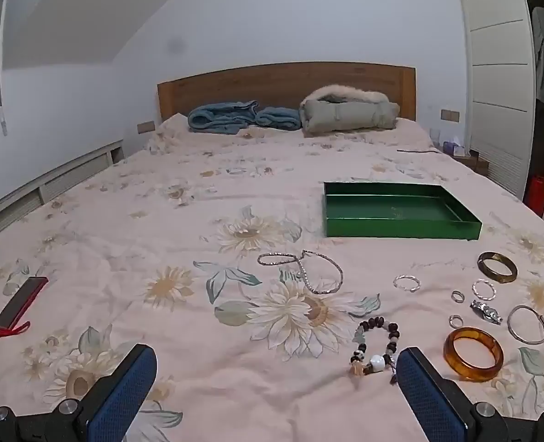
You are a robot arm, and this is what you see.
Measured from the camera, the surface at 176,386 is 22cm away.
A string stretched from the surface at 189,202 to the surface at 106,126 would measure 180cm.
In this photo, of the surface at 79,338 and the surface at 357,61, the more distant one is the surface at 357,61.
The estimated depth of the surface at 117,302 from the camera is 35cm.
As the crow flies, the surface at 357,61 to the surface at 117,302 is 195cm.
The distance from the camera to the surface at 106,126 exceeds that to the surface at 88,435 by 186cm.
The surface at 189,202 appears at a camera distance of 69cm.
